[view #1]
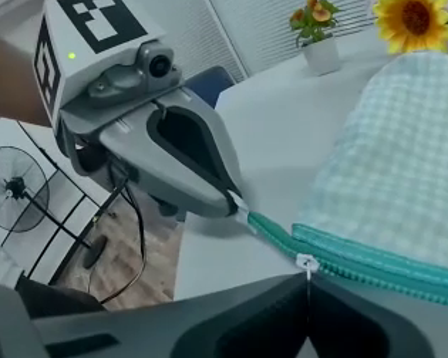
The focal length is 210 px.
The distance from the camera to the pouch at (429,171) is 0.090 metres.
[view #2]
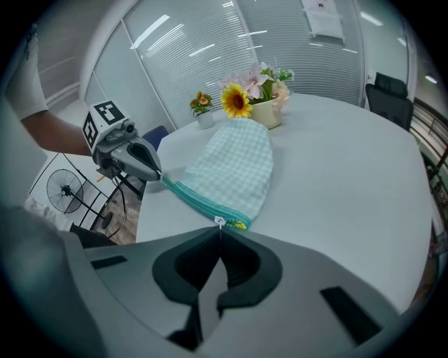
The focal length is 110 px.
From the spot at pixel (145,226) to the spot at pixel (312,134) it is 0.424 metres.
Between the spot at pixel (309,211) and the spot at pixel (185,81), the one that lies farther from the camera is the spot at pixel (185,81).
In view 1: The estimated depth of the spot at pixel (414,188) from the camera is 0.092 metres.
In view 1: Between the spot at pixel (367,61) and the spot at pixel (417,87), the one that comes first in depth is the spot at pixel (417,87).
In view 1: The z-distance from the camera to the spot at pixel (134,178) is 0.149 metres.
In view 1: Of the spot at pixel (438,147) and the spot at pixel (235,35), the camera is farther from the spot at pixel (235,35).
